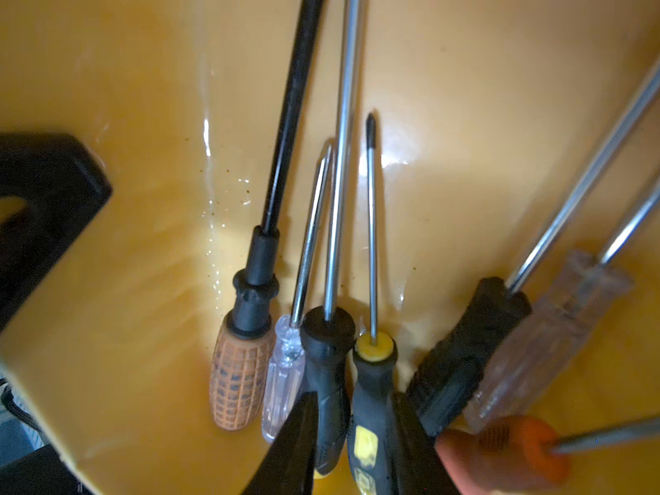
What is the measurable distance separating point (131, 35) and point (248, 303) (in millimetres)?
87

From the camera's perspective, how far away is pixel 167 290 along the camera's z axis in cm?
12.1

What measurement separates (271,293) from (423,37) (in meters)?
0.098

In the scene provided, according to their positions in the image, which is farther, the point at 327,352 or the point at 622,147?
the point at 327,352

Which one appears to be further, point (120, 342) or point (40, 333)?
point (120, 342)

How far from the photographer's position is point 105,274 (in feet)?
0.321

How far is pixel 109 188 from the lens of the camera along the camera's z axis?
0.271 feet

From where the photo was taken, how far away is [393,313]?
0.123 m

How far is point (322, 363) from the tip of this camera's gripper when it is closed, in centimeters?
2.1

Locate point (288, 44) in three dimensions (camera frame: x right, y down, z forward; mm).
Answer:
(-13, -58, 86)

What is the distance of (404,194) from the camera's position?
9.7 centimetres

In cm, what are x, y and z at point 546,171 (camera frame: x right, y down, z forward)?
(6.2, -2.0, 7.7)

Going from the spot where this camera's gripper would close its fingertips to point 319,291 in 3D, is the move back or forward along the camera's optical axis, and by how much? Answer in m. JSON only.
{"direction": "forward", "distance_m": 0.036}

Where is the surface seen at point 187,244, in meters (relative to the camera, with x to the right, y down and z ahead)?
(-0.060, -0.001, 0.121)

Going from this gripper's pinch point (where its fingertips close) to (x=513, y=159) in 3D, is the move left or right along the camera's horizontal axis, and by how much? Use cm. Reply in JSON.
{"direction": "right", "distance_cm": 4.9}

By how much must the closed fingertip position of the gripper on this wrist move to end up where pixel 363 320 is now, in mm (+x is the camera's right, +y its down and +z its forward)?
(11, -19, 34)

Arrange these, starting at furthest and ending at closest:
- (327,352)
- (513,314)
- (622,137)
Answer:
(327,352) → (513,314) → (622,137)

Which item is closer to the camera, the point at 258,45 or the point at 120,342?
the point at 258,45

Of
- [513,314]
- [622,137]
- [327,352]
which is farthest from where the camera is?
[327,352]

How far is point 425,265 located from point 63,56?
0.119m

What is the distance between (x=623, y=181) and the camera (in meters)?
0.071

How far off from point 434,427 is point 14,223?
5.56 inches

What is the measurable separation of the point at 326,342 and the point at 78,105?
0.101 metres

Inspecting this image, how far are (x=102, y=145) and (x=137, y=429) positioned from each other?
0.108 metres

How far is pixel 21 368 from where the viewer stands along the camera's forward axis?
8.5 centimetres

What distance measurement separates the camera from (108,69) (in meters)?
0.077

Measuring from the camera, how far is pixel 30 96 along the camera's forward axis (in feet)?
0.222
